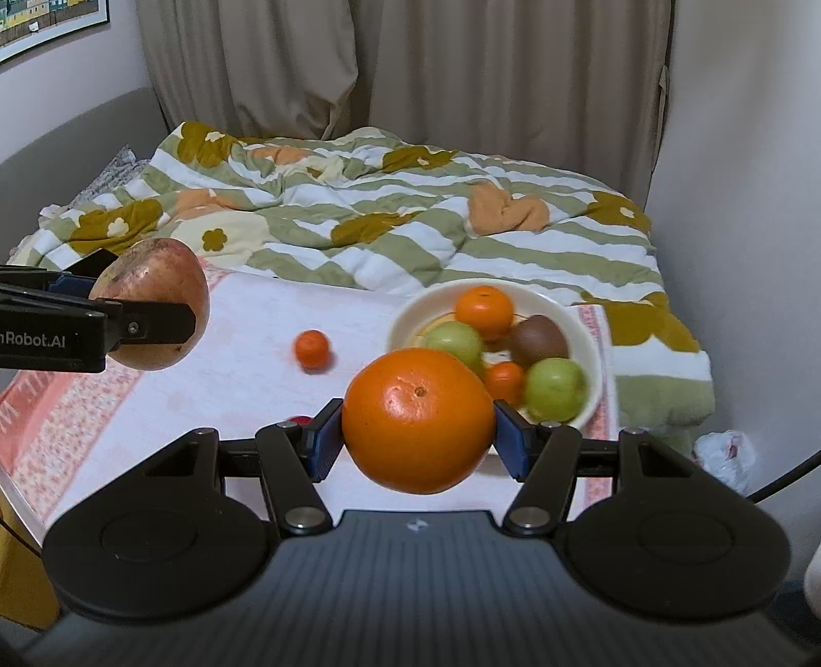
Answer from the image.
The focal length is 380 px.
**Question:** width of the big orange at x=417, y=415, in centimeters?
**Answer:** My estimate is 4.9 cm.

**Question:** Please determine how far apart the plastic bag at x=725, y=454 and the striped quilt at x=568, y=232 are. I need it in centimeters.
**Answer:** About 63.4 cm.

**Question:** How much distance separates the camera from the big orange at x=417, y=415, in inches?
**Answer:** The camera is 4.4 in from the big orange at x=417, y=415.

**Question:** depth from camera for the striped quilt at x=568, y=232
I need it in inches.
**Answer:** About 34.7 in.

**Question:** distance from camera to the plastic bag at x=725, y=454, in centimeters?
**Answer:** About 51.6 cm from the camera.

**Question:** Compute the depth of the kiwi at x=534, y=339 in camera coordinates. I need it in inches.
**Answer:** I'd estimate 13.2 in.

